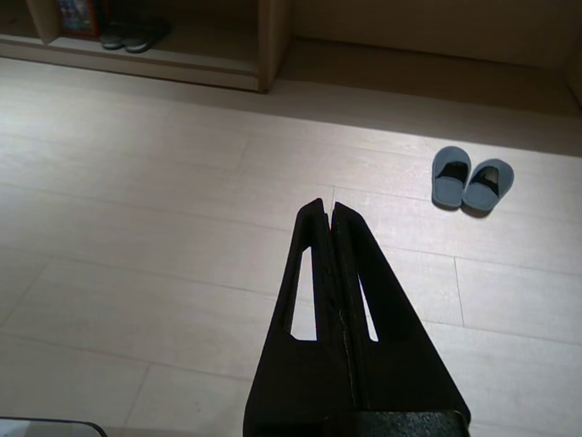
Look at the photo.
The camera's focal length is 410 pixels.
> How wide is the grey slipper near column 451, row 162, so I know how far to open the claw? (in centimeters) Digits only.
10
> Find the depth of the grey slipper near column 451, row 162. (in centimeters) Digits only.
115
